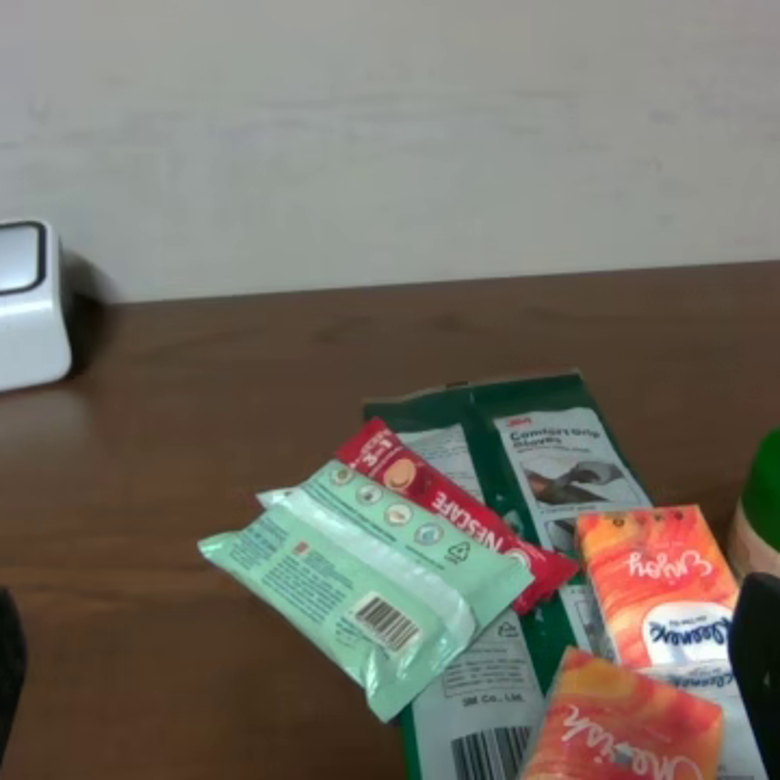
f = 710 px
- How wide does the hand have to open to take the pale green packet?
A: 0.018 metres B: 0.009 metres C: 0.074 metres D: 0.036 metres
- C
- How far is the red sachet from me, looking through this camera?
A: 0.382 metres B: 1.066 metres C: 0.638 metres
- A
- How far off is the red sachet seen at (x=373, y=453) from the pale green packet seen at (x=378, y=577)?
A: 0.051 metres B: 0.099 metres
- B
